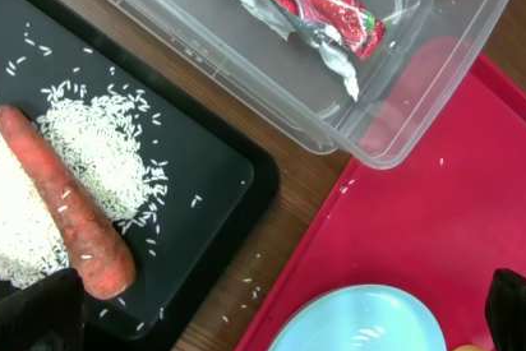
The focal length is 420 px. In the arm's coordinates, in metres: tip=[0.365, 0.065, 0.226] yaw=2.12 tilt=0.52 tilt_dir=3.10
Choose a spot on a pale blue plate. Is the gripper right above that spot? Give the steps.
Pale blue plate: at (367, 329)
Where the gripper would land: (194, 178)
Offset right in the image ≈ 0.152 m
Offset up in the image ≈ -0.140 m
Image right, in the arm's axes = (cos(yaw), sin(yaw)) = (cos(2.12), sin(2.12)) = (-0.522, 0.853)
Image up, in the arm's axes = (-sin(yaw), cos(yaw)) = (-0.853, -0.522)
Move = offset right · image right + offset up · image up = 0.152 · (-0.522, 0.853) + (-0.140) · (-0.853, -0.522) = (0.040, 0.203) m
New position = tip + move = (0.365, 0.065) + (0.040, 0.203) = (0.405, 0.268) m
Distance to move = √(0.040² + 0.203²) = 0.207 m
Lined up (within 0.02 m)? 0.207 ≥ 0.02, so no
